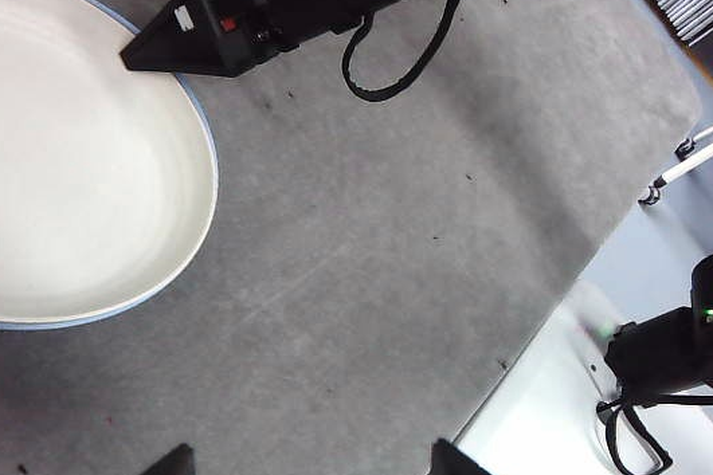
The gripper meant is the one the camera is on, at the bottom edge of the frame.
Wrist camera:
Where is the white plate at (50, 175) left-right relative to the gripper fingers, and how far? -> left: 0.133m
As seen by the hand camera, should the hand move up or down to line up on the white plate at (50, 175)? -> up
Robot, how far forward along the approach axis is the white plate at (50, 175) from your fingertips? -> roughly 0.206m
